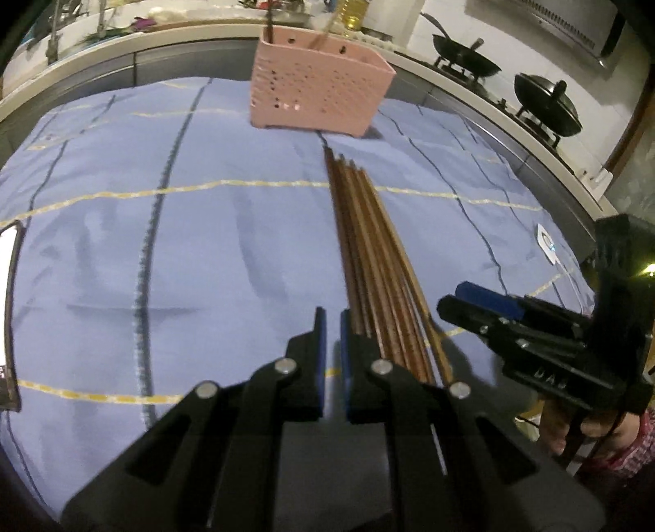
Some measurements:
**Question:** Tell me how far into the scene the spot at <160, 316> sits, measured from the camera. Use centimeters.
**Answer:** I'd estimate 12.0 cm.

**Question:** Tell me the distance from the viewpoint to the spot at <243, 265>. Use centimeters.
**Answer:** Maybe 15.7 cm.

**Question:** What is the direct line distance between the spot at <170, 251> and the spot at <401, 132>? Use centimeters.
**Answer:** The distance is about 38.6 cm.

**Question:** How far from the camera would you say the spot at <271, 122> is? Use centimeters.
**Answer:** I'd estimate 25.8 cm.

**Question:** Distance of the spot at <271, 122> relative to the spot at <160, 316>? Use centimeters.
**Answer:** Close to 23.8 cm.

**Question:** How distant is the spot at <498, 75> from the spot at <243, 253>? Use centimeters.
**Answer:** roughly 136.1 cm

